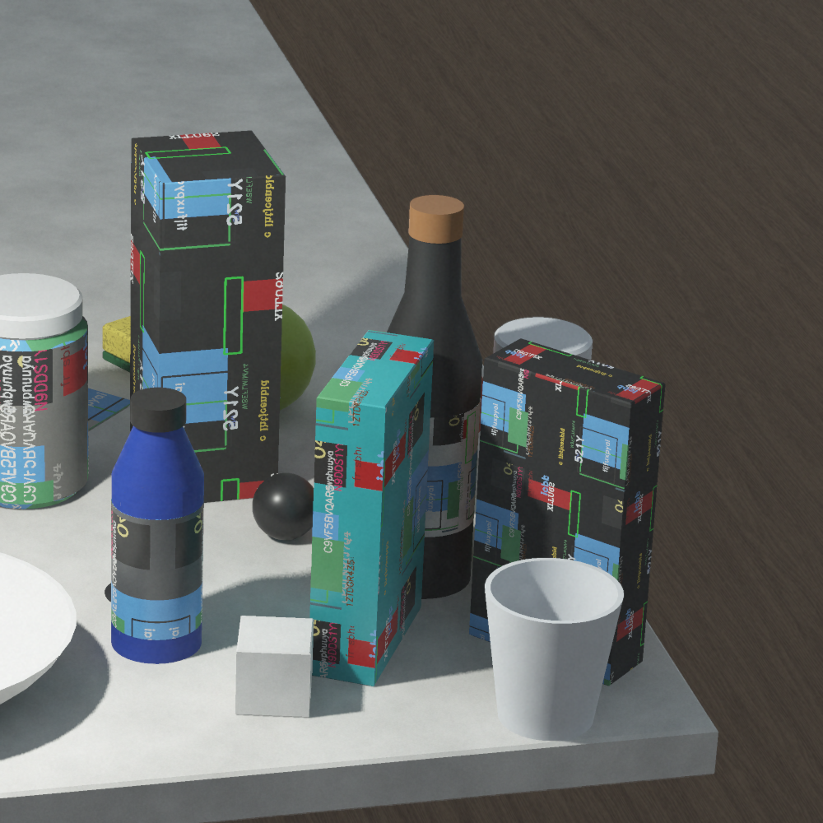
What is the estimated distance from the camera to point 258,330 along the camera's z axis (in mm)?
1883

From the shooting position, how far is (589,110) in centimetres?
486.2

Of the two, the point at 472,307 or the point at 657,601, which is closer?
the point at 657,601

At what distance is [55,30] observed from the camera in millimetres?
2737

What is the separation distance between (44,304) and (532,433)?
331 mm

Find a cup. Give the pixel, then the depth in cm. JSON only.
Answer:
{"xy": [550, 643], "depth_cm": 164.8}

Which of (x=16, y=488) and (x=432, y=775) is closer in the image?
(x=432, y=775)

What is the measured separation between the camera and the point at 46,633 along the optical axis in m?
1.72

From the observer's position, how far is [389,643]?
1.75 metres

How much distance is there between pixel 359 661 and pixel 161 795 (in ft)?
0.48

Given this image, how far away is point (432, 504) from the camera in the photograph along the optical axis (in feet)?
5.89

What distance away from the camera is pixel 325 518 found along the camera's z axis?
1.69 m

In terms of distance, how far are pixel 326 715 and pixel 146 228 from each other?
0.34 m

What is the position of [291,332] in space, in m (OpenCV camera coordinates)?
(-0.076, -0.050, 2.010)

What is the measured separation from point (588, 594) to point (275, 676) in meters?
0.17

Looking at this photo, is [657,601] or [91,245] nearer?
[91,245]

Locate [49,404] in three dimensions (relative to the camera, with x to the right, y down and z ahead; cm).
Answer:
(-21.4, -0.4, 187.4)

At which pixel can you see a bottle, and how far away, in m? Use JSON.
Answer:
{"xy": [157, 534], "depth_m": 1.707}

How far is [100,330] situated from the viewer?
2153 millimetres
